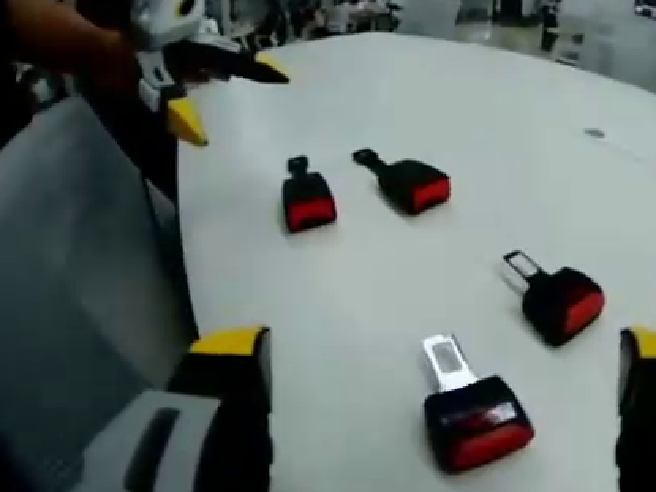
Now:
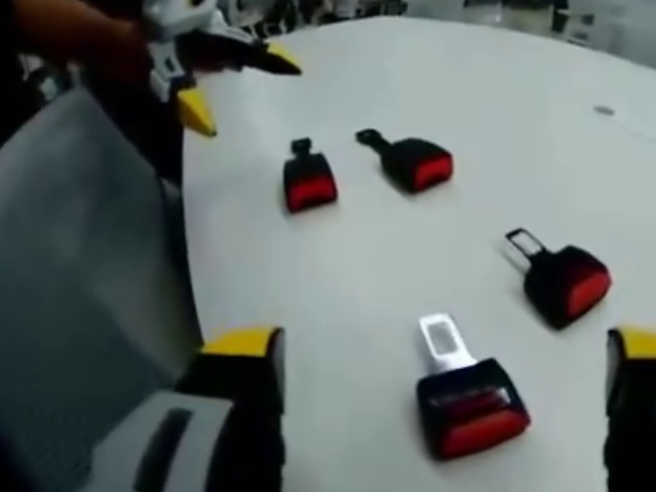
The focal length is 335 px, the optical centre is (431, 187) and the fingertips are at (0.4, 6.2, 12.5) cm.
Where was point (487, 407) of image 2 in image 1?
[494, 421]
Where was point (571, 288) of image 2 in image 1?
[567, 308]
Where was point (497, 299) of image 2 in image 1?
[495, 319]
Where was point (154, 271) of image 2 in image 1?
[146, 283]
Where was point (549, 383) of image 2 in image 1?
[549, 400]
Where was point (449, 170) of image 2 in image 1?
[447, 191]
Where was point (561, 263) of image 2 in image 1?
[558, 284]
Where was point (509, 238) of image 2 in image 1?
[507, 260]
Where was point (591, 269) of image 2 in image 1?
[587, 290]
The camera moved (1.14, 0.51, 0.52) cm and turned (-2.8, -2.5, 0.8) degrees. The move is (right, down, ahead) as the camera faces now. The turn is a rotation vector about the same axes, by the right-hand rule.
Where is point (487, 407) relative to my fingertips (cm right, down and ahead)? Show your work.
Match in image 1: (494, 421)
Lens distortion: too large to triangulate
Depth by eye ≈ 13.1 cm
Right of the camera ≈ 2.6 cm
Down from the camera ≈ 10.4 cm
From the fingertips = (right, down, depth) - fingertips = (2.6, 10.4, 13.1) - (0.4, 6.2, 12.5) = (2.2, 4.2, 0.6) cm
Between the fingers? no
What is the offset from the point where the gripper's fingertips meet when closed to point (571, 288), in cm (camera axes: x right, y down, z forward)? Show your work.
Match in image 1: (567, 308)
Lens distortion: too large to triangulate
Depth by eye ≈ 18.8 cm
Right of the camera ≈ 8.7 cm
Down from the camera ≈ 6.3 cm
From the fingertips = (right, down, depth) - fingertips = (8.7, 6.3, 18.8) - (0.4, 6.2, 12.5) = (8.3, 0.1, 6.3) cm
Between the fingers? no
